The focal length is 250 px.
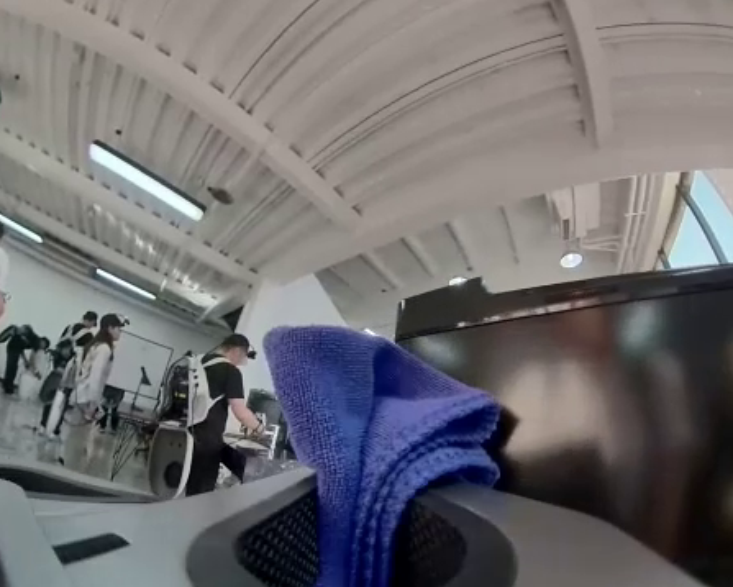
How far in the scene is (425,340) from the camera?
14.0 centimetres

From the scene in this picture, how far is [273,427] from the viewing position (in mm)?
1799

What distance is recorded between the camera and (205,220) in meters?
2.526

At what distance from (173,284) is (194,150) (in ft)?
9.370

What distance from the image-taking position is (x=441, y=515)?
5.1cm

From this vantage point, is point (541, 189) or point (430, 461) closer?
point (430, 461)

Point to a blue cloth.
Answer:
[376,430]

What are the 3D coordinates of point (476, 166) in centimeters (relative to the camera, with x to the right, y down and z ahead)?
(76.1, -91.4, 164.2)

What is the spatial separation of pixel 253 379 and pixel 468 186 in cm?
292.2

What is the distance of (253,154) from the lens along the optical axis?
162.3 cm

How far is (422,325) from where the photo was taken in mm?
145

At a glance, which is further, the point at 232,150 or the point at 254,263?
the point at 254,263

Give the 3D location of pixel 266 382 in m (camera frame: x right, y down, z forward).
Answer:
(-1.265, 1.092, 2.822)

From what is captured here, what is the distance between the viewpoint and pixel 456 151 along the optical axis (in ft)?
5.400

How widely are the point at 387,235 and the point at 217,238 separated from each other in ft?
6.867

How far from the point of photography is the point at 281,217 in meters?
2.424

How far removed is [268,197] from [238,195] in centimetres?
31.4

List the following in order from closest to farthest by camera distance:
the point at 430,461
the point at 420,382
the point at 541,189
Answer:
the point at 430,461 < the point at 420,382 < the point at 541,189
